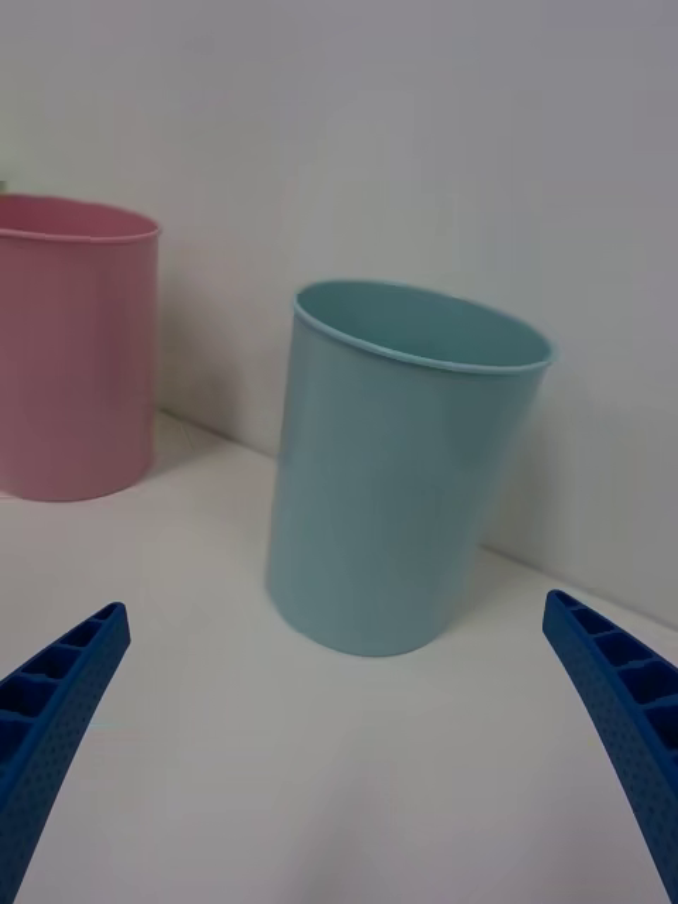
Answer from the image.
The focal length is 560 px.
### 10cm of clearance, enough for the light blue bin at (399, 489)?
No.

### the light blue bin at (399, 489) or the pink bin at (74, 370) nearer to camera
The light blue bin.

### What does the light blue bin at (399, 489) measure lengthwise?
Approx. 26.4cm.

### What's the straight distance from the pink bin at (74, 370) over to the light blue bin at (399, 489)?
Approx. 27.3cm.

